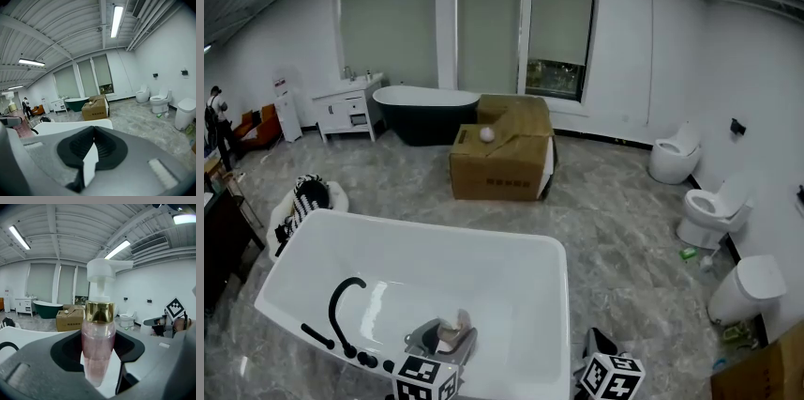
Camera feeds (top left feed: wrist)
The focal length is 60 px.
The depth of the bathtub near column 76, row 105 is 2.6 m.
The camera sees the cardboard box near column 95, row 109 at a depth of 1.7 m.
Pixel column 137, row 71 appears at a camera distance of 2.6 m.
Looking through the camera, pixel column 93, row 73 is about 2.9 m away.
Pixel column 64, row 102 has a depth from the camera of 2.9 m.
